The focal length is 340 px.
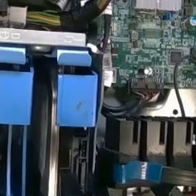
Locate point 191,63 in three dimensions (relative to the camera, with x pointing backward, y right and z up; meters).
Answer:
(-0.338, 0.089, 0.034)

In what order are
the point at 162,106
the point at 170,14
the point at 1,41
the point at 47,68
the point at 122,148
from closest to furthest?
the point at 1,41, the point at 47,68, the point at 122,148, the point at 170,14, the point at 162,106

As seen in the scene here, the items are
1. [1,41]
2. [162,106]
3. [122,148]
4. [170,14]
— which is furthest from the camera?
[162,106]

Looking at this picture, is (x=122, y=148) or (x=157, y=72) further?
(x=157, y=72)

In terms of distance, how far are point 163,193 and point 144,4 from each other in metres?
0.17

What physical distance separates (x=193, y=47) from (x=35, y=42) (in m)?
0.21

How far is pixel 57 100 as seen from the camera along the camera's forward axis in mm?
170

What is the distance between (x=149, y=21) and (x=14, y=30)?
18.9cm

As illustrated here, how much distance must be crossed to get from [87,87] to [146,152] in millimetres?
100

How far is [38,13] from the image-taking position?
0.738 feet

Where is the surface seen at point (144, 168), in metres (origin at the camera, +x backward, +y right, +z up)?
(-0.240, 0.031, -0.049)

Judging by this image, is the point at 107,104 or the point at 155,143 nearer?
the point at 155,143

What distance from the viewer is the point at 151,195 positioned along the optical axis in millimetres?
247

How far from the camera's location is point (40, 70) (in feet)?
0.63

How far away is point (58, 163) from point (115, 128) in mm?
82

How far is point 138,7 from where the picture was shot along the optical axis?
0.31 m

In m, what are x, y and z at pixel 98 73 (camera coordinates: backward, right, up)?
(-0.177, 0.000, 0.013)

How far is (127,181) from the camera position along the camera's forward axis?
234 mm

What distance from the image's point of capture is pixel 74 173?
181 millimetres

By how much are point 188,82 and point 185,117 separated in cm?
6.9

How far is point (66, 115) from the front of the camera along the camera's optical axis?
171 mm

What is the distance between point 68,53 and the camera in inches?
6.47

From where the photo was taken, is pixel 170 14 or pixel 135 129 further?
pixel 170 14
